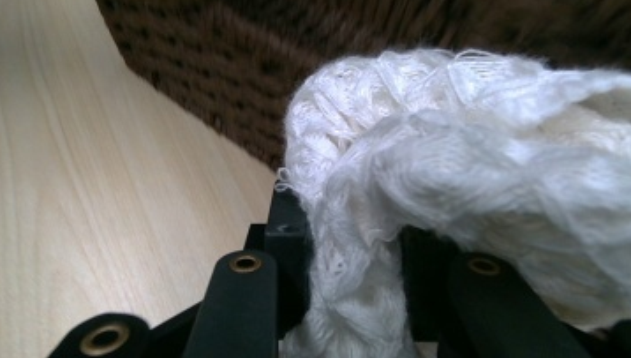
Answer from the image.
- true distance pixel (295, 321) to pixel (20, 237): 14 centimeters
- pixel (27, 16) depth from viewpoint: 23 centimeters
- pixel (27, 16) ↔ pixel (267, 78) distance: 20 centimeters
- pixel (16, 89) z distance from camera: 20 centimeters
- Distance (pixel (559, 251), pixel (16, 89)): 25 centimeters
